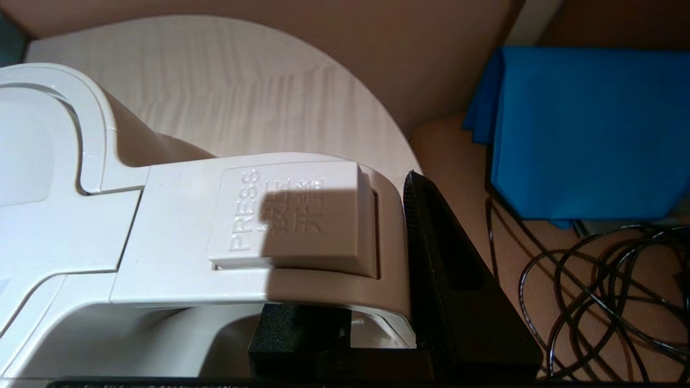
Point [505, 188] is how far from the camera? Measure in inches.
18.8 in.
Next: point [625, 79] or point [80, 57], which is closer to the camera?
Point [80, 57].
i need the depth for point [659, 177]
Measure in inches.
19.1 in.
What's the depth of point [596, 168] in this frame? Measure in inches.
19.1 in.
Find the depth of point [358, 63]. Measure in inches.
21.3 in.
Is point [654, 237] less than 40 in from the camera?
Yes.
